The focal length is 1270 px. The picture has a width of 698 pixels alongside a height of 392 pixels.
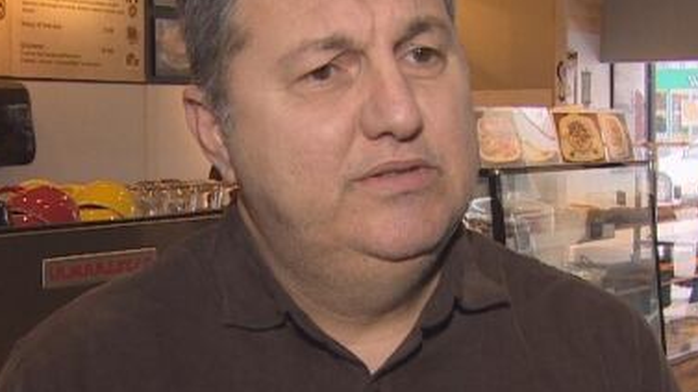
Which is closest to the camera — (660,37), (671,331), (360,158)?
(360,158)

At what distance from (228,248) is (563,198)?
10.8 feet

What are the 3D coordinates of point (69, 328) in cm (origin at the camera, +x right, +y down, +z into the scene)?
(-26, 13, 123)

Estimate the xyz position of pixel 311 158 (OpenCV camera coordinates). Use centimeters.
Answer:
(-3, -4, 120)

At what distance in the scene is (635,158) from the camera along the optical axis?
5117 mm

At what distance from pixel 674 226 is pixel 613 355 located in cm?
465

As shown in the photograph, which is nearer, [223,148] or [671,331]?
[223,148]

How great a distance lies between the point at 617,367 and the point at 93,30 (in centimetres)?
548

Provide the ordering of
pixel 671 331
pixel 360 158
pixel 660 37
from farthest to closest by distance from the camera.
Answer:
pixel 660 37 → pixel 671 331 → pixel 360 158

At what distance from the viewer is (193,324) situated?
1.25 metres

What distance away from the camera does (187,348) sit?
1235 mm

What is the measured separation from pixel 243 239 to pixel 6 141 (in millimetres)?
4727

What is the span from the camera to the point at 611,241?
4.78 metres

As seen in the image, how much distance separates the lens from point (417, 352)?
1.27 m

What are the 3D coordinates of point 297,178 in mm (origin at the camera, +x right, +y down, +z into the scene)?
(-48, -17, 1207)

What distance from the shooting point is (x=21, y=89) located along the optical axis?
5.97 m

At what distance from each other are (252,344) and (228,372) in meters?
0.04

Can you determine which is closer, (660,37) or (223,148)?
(223,148)

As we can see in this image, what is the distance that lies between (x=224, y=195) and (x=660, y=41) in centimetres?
739

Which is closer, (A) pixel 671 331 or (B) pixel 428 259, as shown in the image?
(B) pixel 428 259

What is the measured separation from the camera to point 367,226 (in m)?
1.20

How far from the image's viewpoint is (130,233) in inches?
107

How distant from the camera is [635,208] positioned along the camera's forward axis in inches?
193
